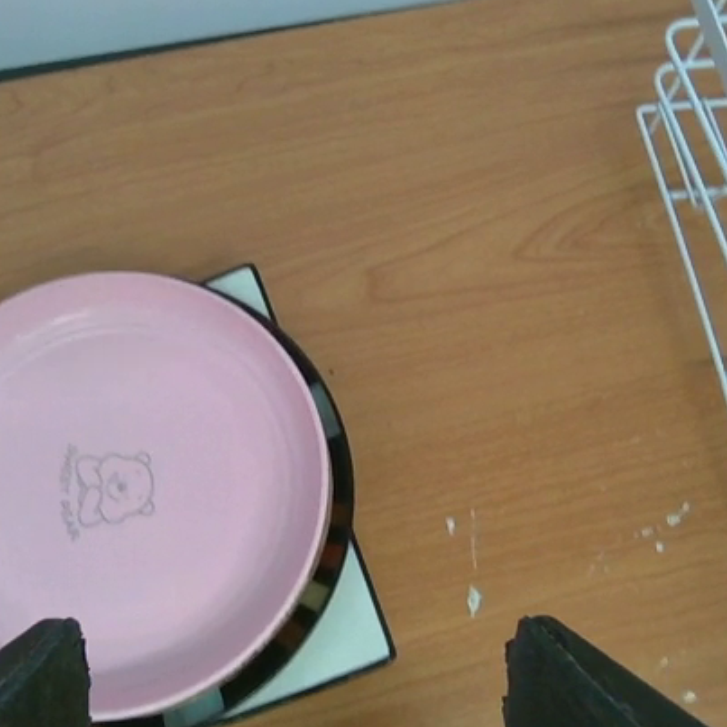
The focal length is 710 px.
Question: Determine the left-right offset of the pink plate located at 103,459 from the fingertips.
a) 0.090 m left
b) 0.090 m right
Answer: a

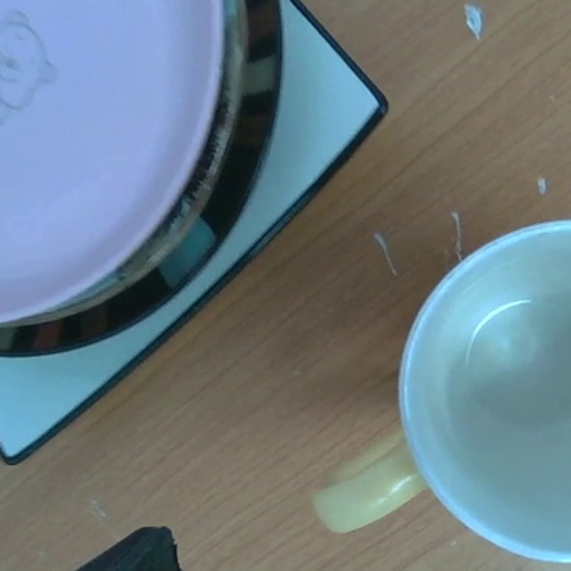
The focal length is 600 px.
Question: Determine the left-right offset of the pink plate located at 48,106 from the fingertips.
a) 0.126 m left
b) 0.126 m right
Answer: a

